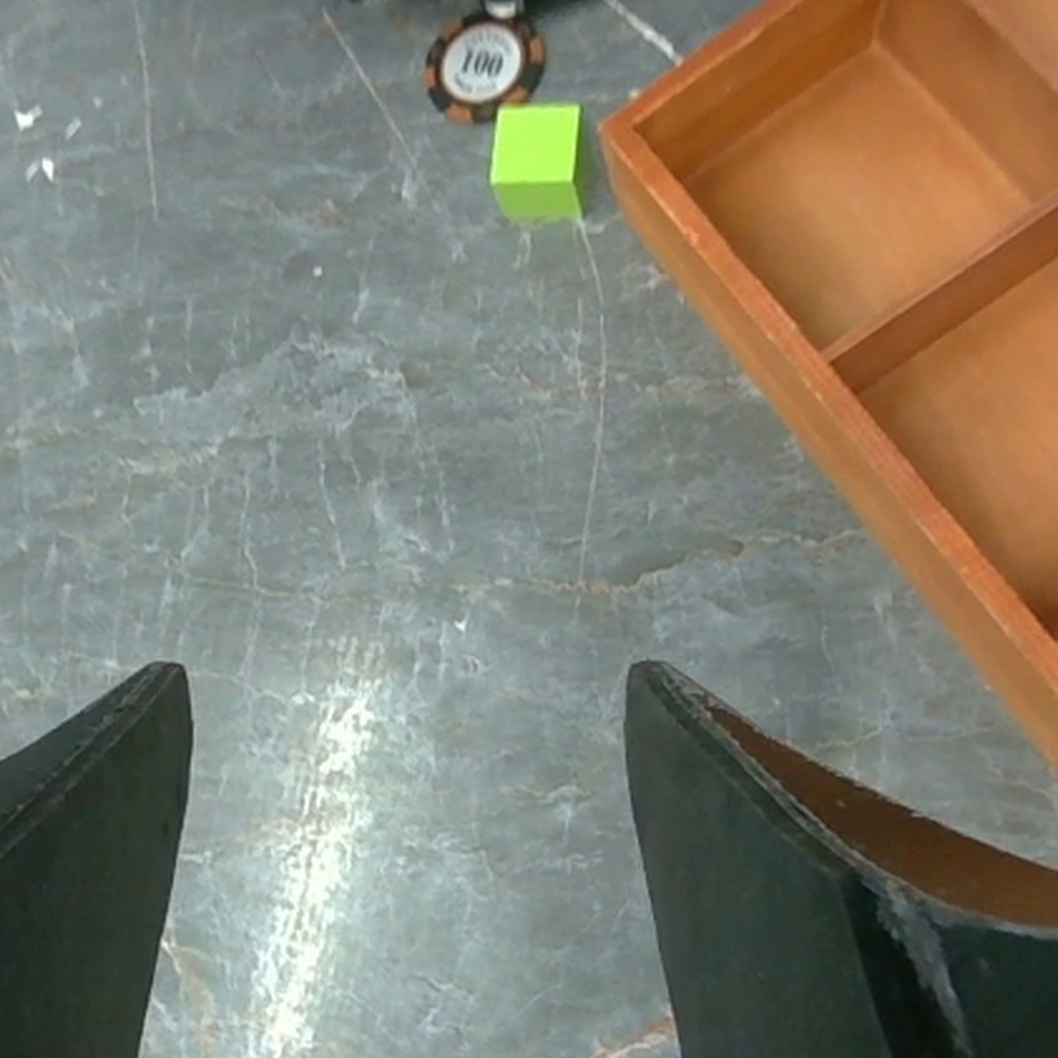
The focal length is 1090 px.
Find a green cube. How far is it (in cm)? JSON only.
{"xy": [544, 126], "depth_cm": 31.8}
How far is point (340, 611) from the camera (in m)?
0.337
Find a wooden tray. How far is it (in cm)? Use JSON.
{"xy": [1054, 197], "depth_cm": 25.3}
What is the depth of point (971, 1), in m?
0.267
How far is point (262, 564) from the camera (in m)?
0.347
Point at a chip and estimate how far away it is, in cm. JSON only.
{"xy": [486, 64], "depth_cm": 35.2}
